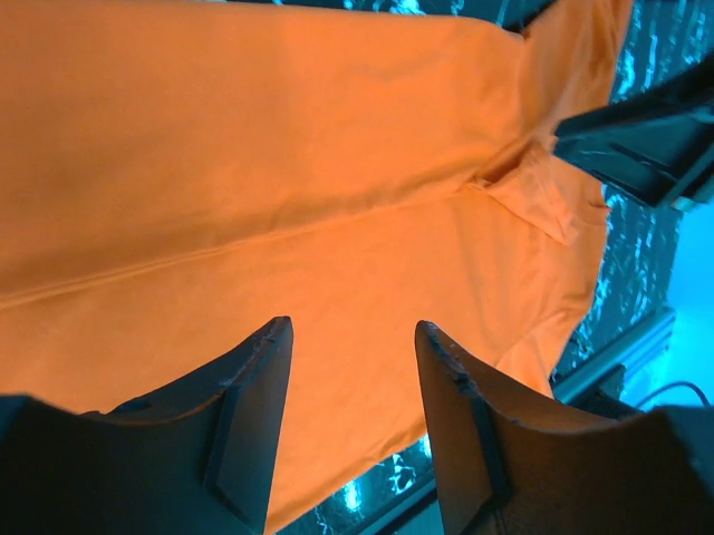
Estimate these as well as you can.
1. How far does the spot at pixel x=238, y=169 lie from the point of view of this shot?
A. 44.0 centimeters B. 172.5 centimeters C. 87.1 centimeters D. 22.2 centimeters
D.
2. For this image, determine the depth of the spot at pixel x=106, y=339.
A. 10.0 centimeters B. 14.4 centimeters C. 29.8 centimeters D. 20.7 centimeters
D.
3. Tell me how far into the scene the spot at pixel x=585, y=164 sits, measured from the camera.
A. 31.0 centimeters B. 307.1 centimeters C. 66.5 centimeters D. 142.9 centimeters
A.
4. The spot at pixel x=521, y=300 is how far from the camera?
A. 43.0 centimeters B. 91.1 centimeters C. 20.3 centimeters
A.
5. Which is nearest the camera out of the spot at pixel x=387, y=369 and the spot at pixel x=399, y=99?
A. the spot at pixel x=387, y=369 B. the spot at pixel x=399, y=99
B.
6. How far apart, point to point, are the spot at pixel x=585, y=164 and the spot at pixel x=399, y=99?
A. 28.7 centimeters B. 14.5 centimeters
B.
